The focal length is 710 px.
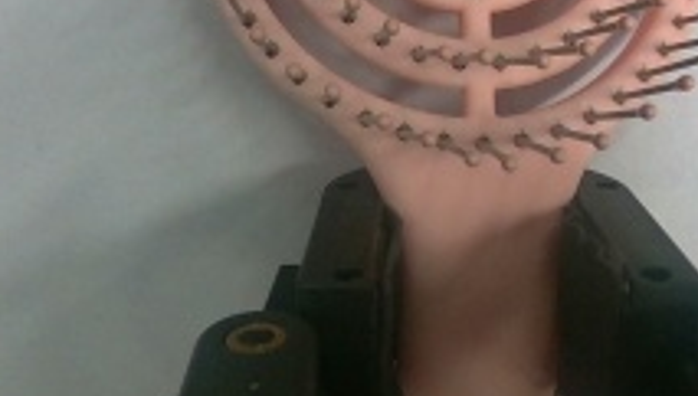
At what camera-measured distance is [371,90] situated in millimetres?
86

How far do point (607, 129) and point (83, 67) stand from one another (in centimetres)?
7.3

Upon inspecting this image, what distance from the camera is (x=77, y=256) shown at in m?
0.109

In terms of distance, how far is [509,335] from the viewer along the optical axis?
0.293 ft

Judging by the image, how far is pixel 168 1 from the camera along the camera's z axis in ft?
0.343

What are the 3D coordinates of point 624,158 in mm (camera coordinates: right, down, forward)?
(44, -6, 109)

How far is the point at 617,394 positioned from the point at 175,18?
78 millimetres

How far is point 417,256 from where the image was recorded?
0.290 feet

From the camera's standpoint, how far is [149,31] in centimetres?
10.5

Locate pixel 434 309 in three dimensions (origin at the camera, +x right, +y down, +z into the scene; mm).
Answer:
(11, 14, 89)

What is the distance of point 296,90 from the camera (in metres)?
0.085

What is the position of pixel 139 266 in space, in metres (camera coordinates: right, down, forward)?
(-0.031, 0.010, 0.110)

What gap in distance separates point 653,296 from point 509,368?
2.5 cm

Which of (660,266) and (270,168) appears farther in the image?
(270,168)

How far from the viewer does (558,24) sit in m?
0.083

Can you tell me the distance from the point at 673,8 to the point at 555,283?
0.037 metres

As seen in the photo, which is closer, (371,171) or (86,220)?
(371,171)

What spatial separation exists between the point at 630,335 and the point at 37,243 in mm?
84

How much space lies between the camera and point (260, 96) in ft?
0.350
